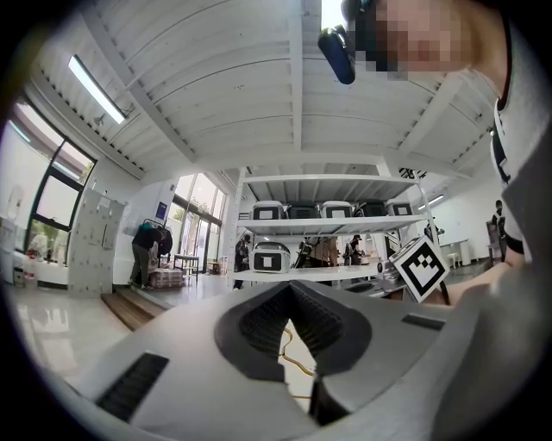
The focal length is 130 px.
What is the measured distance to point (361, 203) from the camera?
1.157 m

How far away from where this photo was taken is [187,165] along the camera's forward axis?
201.5 cm

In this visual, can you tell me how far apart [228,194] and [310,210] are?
17.088 ft

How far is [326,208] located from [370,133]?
5.284ft

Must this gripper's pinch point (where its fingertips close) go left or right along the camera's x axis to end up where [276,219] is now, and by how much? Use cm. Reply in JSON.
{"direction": "left", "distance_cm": 7.2}

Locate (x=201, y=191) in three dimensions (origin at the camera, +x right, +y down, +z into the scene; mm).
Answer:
(-3190, -1076, 4506)

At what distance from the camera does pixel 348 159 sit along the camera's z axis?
75.47 inches

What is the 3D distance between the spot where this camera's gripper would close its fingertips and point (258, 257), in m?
0.969

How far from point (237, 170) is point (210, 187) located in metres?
1.437

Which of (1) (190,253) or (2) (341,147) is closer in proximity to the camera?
(2) (341,147)

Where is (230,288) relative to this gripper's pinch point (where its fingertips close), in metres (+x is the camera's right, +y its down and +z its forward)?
(-0.398, 0.454, 0.745)

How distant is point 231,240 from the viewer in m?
0.978

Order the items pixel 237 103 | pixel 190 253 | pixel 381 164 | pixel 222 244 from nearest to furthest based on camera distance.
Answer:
1. pixel 237 103
2. pixel 381 164
3. pixel 190 253
4. pixel 222 244

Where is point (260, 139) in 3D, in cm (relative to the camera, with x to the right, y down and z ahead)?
(-36.9, -123.6, 182.5)

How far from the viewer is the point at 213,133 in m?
1.631

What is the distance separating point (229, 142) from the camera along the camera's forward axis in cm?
183.5

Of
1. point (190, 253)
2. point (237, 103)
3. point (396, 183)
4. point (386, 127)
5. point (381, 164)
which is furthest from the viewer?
point (190, 253)

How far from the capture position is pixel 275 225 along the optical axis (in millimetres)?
1005

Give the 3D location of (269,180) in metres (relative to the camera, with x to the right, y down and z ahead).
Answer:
(-0.129, -0.353, 1.147)

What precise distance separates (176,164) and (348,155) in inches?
122.71

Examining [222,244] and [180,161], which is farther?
[222,244]

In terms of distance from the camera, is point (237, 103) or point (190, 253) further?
point (190, 253)

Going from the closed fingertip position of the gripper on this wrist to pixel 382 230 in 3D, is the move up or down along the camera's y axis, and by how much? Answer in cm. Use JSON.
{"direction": "down", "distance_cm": 8.2}

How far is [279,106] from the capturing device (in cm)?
131.4

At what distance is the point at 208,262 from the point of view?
13.790 ft

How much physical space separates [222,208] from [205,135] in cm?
409.0

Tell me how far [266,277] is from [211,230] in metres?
4.533
